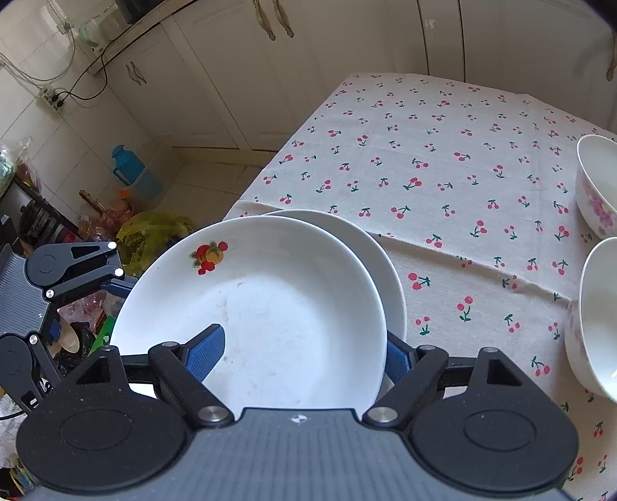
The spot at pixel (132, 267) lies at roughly 998 mm from the camera.
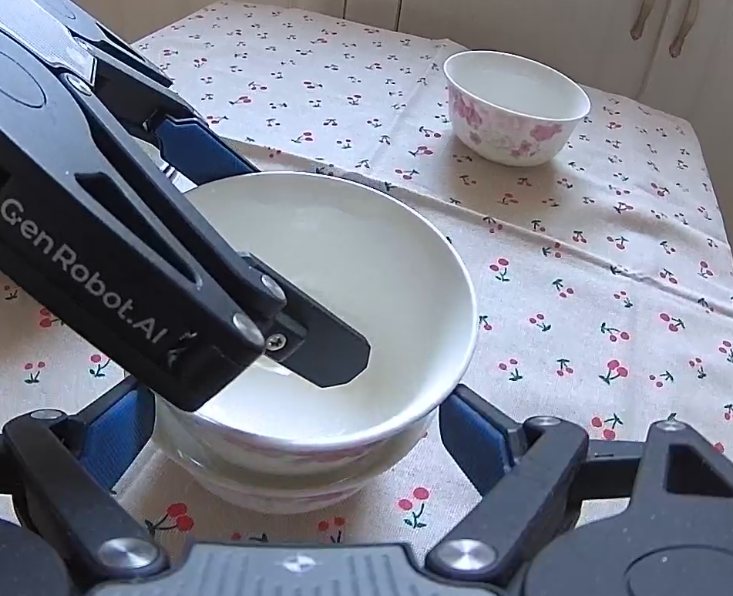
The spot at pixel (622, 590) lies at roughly 50 mm from the camera.
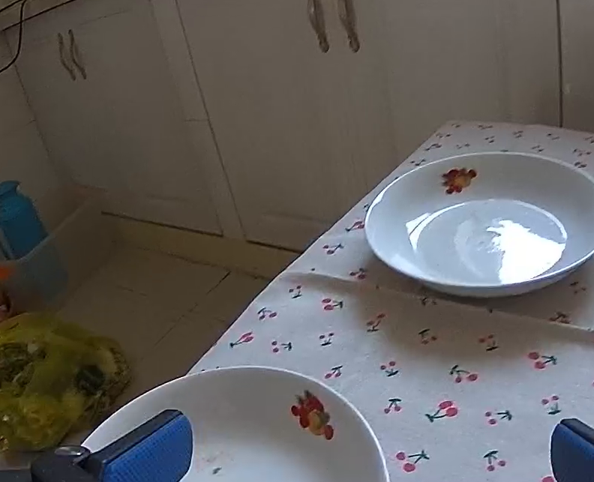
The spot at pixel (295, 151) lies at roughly 1109 mm from the camera.
